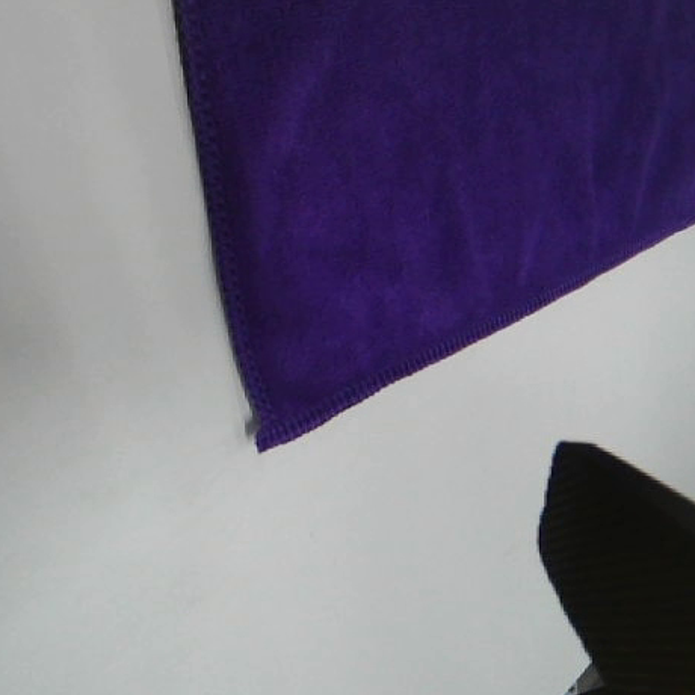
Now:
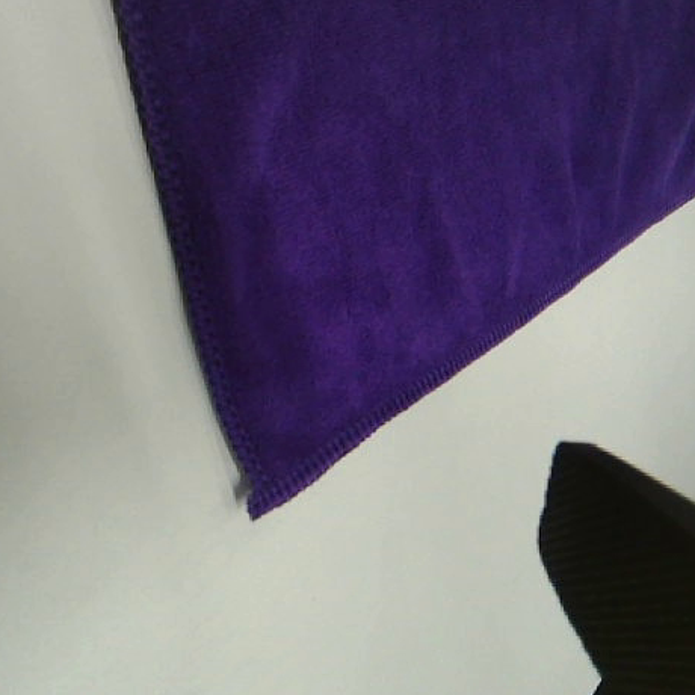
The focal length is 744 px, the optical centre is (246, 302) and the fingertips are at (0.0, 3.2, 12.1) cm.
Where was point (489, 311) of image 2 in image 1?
[499, 295]
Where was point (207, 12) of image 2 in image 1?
[253, 1]
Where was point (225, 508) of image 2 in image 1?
[236, 439]
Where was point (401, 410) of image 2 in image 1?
[405, 375]
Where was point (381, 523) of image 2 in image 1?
[379, 475]
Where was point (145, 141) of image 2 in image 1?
[190, 109]
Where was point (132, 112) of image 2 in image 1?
[180, 83]
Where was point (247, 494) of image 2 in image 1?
[256, 429]
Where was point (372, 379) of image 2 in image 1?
[380, 344]
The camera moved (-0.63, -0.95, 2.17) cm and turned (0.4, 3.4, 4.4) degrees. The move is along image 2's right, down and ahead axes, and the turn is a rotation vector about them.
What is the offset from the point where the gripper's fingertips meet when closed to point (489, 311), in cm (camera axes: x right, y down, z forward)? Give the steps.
In image 1: (499, 295)
Lens distortion: small
Corrected for the turn = (499, 295) rotated by (-0.4, -3.4, -4.4) degrees = (450, 283)
Shift in x = 450 - 489 = -39 px
Pixels from centre = 450 - 246 = 204 px
Depth = (focal length × move right - pixels from centre × move ahead) / shift = (744 × (-0.63) - 204 × 2.17) / (-39) = (-468.72 - 442.68) / (-39) = -911.4 / (-39) = 23.4 cm
Right of the camera = (x - centre x) × depth / focal length = (489 - 246) × 23.4 / 744 = 7.6 cm
Down from the camera = (y - centre y) × depth / focal length = (311 - 302) × 23.4 / 744 = 0.3 cm
From the fingertips = (right, down, depth) - fingertips = (7.6, 0.3, 23.4) - (0.0, 3.2, 12.1) = (7.6, -2.9, 11.3) cm
Between the fingers? no
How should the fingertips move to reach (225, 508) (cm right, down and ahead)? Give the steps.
In image 1: (236, 439)
Lens distortion: small
Corrected for the turn = (236, 439) rotated by (-0.4, -3.4, -4.4) degrees = (203, 447)
Shift in y = 447 - 508 = -61 px
Pixels from centre = 447 - 302 = 145 px
Depth = (focal length × move down - pixels from centre × move ahead) / shift = (744 × (-0.95) - 145 × 2.17) / (-61) = (-706.8 - 314.65) / (-61) = -1021.45 / (-61) = 16.7 cm
Right of the camera = (x - centre x) × depth / focal length = (225 - 246) × 16.7 / 744 = -0.5 cm
Down from the camera = (y - centre y) × depth / focal length = (508 - 302) × 16.7 / 744 = 4.6 cm
From the fingertips = (right, down, depth) - fingertips = (-0.5, 4.6, 16.7) - (0.0, 3.2, 12.1) = (-0.5, 1.4, 4.6) cm
Between the fingers? no
